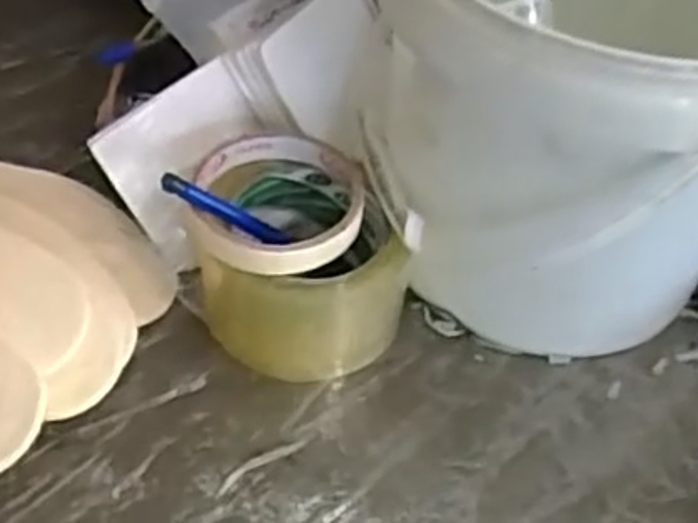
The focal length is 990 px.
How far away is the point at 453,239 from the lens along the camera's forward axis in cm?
49.0

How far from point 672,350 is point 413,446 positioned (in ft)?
0.509

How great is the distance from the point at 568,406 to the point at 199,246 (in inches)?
7.84

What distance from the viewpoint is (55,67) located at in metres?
0.652

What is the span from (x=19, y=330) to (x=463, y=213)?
215 millimetres

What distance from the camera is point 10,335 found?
17.81 inches

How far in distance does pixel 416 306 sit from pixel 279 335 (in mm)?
90

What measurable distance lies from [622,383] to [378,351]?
0.125 metres

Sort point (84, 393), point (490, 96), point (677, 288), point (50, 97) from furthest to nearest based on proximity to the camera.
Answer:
point (50, 97) > point (677, 288) > point (84, 393) > point (490, 96)

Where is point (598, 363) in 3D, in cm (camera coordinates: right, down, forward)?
(13.0, 5.3, 52.3)

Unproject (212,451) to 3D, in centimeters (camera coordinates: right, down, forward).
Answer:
(-6.4, 8.9, 46.5)

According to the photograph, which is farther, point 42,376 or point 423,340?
point 423,340

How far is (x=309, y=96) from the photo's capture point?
21.47 inches

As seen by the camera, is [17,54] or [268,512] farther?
[17,54]

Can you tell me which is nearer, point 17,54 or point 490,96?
point 490,96

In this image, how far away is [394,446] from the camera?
1.562 feet

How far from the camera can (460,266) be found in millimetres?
493

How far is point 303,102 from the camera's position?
0.545 m

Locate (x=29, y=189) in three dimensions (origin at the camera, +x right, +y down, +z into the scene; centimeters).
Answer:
(-17.6, -3.9, 53.8)

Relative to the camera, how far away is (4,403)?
432mm

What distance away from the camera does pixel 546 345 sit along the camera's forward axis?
1.682 ft

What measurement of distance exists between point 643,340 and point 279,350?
0.193 metres

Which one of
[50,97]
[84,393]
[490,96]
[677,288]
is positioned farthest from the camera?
[50,97]
